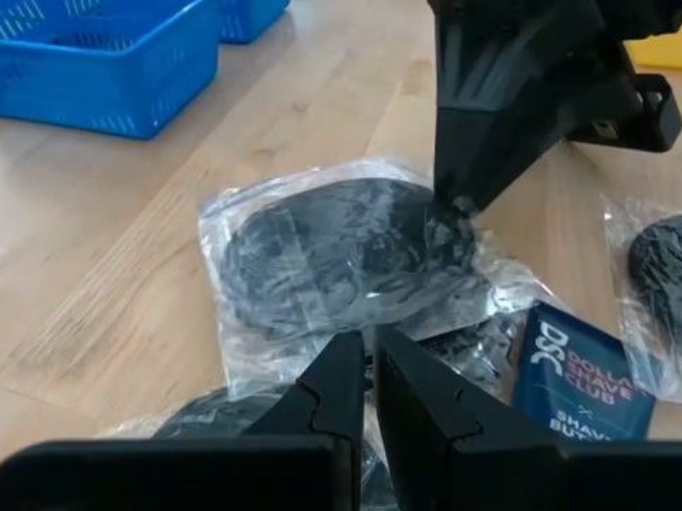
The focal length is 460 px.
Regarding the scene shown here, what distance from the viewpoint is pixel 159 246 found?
205mm

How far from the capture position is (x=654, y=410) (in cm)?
15.0

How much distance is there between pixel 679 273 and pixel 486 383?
9.6 centimetres

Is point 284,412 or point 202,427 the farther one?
point 202,427

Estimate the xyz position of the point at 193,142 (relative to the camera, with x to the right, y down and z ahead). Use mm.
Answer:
(-85, -65, 263)

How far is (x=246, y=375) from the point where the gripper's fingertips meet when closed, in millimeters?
57

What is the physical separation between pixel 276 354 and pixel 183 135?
17.2cm

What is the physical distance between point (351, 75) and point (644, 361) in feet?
0.796

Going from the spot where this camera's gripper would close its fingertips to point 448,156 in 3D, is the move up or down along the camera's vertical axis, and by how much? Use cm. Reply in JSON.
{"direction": "up", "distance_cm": 5.7}

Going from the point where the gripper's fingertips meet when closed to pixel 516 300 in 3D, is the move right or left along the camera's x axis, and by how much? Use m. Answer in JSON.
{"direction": "right", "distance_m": 0.059}

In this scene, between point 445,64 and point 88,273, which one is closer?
point 445,64

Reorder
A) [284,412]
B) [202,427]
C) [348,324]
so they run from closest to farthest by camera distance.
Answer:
[284,412], [202,427], [348,324]

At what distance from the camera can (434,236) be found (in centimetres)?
17.9

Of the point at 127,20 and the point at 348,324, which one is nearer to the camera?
the point at 348,324

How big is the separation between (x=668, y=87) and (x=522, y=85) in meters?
0.097

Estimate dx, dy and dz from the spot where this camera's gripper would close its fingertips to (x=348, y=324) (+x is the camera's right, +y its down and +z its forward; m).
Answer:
(-0.003, 0.003, 0.047)

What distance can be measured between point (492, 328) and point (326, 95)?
19.7 centimetres

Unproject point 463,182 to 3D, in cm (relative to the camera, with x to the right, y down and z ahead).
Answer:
(4.6, -2.8, 17.7)

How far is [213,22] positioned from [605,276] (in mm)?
262

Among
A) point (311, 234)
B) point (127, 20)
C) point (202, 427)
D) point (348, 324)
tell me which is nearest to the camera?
point (202, 427)

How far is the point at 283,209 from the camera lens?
188mm

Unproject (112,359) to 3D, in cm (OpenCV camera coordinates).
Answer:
(-8.4, 3.8, 16.4)

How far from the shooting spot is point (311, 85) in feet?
1.008

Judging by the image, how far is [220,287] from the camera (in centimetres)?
17.4

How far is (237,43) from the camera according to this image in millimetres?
355

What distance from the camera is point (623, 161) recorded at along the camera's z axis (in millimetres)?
241

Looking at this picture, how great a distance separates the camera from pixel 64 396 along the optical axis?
6.07 inches
